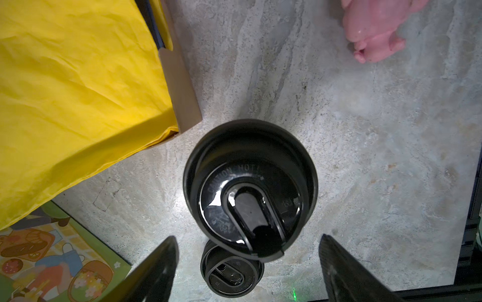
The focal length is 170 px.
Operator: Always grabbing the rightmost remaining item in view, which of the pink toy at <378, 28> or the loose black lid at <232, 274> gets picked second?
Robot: the loose black lid
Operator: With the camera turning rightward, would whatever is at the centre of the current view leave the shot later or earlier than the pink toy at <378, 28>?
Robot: earlier
